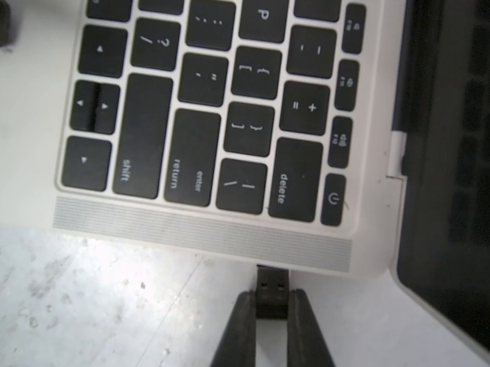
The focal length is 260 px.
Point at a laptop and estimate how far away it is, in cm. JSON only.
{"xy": [200, 235], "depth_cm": 9.0}
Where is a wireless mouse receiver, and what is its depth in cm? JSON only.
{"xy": [273, 291], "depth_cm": 9.1}
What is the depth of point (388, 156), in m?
0.089
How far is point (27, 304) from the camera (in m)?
0.095
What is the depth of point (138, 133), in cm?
8.8
